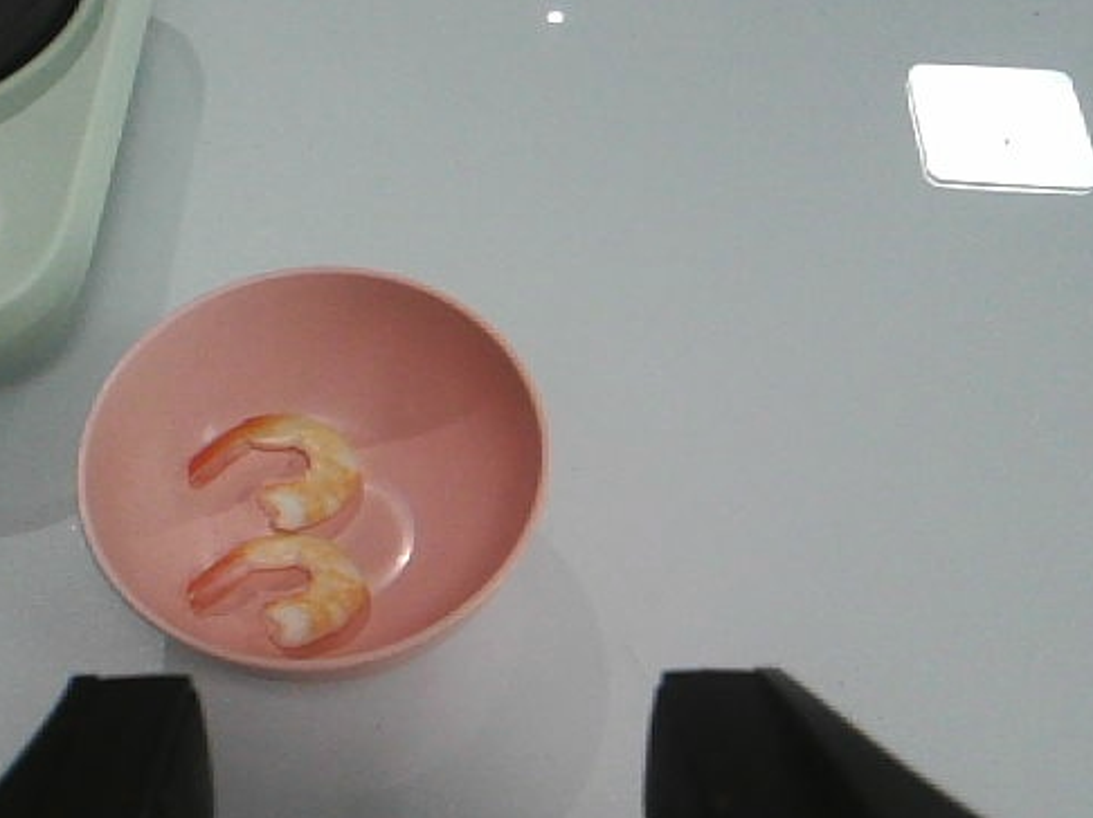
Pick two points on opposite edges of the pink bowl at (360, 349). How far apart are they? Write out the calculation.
Actual size ≈ 13.2 cm
Edges: (79, 471), (545, 471)
Size in the image = 545 - 79 = 466 px
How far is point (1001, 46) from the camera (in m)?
0.488
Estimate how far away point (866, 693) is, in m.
0.337
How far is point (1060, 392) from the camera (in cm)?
39.3
